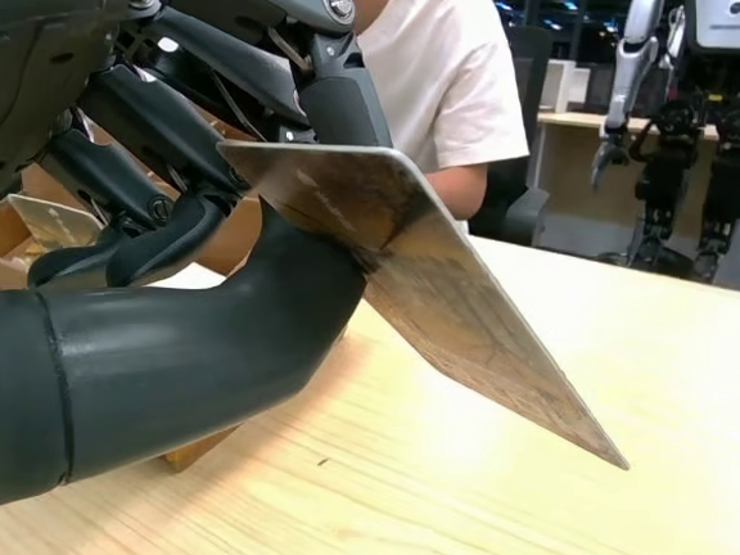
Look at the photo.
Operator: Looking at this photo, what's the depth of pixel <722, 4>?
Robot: Seen from the camera, pixel <722, 4> lies at a depth of 1618 mm.
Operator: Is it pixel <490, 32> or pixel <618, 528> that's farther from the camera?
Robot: Seen from the camera, of pixel <490, 32> and pixel <618, 528> the further one is pixel <490, 32>.
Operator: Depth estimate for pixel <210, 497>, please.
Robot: The photo places pixel <210, 497> at a depth of 230 mm.
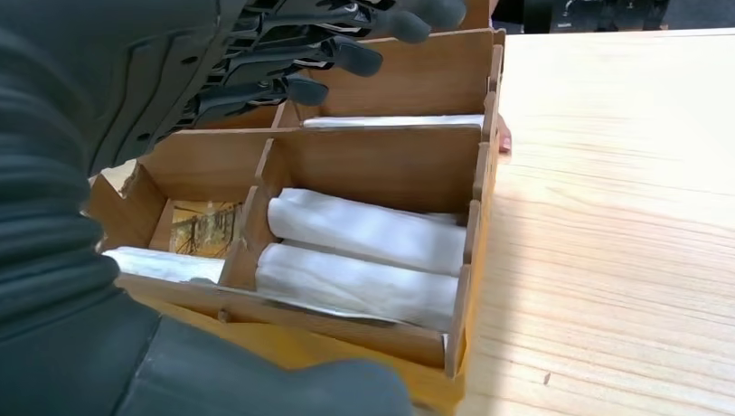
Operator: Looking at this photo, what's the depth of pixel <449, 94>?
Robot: Seen from the camera, pixel <449, 94> lies at a depth of 194 mm.
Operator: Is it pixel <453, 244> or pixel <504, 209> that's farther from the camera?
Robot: Seen from the camera, of pixel <453, 244> and pixel <504, 209> the further one is pixel <504, 209>.
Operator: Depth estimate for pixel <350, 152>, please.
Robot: The photo places pixel <350, 152> at a depth of 185 mm.
